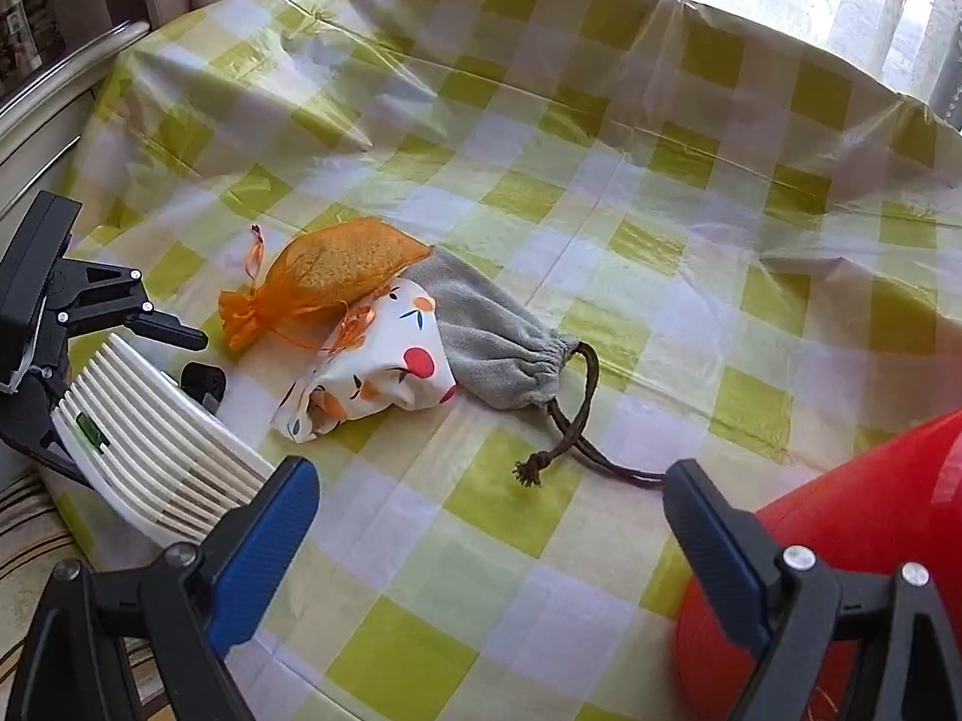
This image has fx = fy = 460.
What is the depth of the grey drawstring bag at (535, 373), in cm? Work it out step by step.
Real span ≈ 6.7 cm
Edge pixels: (488, 404), (585, 343)
Span in pixels = √((585 − 488)² + (404 − 343)²) = 115 px
Distance from the camera = focal length × real span / span in pixels = 460 × 6.7 / 115 = 26.8 cm
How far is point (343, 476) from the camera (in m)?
0.234
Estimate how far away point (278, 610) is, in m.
0.186
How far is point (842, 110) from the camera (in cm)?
30.0
